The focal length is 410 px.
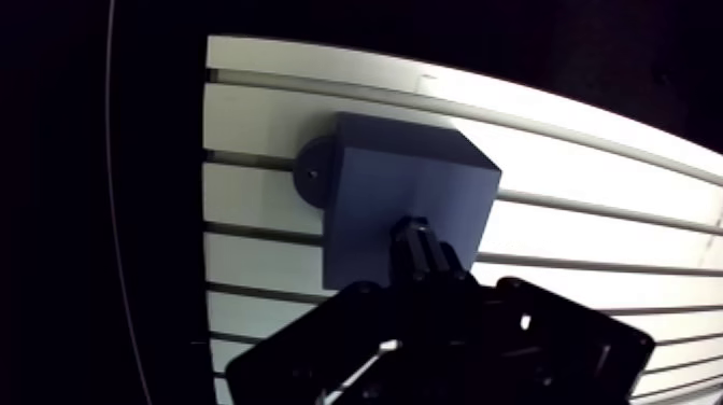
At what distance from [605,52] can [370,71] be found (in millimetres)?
165

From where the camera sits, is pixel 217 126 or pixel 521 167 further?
pixel 521 167

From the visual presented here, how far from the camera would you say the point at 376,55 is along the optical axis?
22.4 cm

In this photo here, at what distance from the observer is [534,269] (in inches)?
11.54

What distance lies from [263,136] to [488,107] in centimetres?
13.9

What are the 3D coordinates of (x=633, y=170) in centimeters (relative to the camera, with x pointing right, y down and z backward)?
(22.1, -2.8, -26.2)

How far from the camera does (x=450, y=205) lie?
7.39 inches

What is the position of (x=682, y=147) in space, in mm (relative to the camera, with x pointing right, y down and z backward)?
(277, -49, -254)

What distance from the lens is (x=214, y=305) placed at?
0.29 m

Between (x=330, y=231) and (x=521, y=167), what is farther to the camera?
(x=521, y=167)

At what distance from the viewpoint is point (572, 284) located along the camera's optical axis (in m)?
0.30

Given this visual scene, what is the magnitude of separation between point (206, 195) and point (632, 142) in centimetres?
30.6

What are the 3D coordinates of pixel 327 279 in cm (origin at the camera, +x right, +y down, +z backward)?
(-0.9, 3.6, -20.2)

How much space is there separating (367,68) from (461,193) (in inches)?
3.67

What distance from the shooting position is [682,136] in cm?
25.1

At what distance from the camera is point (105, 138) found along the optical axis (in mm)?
237

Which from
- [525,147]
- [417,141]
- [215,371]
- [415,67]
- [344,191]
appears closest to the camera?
[344,191]

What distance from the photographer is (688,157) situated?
10.15 inches

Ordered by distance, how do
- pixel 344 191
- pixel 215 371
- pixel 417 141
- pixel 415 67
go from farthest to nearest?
pixel 215 371 → pixel 415 67 → pixel 417 141 → pixel 344 191

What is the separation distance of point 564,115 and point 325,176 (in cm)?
16.3

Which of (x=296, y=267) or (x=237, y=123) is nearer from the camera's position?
(x=237, y=123)

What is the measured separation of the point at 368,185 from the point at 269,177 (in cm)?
9.2

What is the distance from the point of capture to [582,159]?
0.26 m
